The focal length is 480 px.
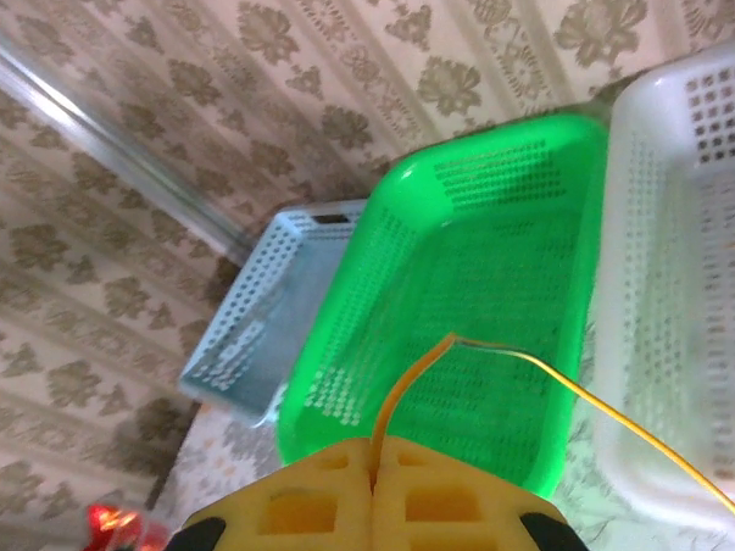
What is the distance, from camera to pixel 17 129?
632mm

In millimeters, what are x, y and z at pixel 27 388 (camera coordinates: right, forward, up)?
(-446, 613, -148)

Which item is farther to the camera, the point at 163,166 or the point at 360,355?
the point at 163,166

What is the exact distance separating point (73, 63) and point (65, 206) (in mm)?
191

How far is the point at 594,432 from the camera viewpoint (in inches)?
10.71

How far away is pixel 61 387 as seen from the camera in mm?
642

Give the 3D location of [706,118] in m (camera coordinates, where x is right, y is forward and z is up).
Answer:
(0.283, 0.396, 0.131)

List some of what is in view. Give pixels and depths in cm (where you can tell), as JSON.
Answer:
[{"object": "green basket", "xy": [484, 270], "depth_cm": 52.1}, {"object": "yellowish cable", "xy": [562, 379]}]

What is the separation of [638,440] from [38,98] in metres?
0.777

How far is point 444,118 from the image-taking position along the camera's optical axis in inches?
20.19

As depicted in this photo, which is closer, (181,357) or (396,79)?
(396,79)

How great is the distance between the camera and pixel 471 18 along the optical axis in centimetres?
41.2

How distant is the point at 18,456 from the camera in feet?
1.965

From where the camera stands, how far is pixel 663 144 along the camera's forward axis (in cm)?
40.9

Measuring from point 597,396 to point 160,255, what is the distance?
2.253 feet

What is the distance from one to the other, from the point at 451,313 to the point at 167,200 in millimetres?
513

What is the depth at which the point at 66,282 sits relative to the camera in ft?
2.163

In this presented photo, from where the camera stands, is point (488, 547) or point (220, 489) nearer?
point (488, 547)
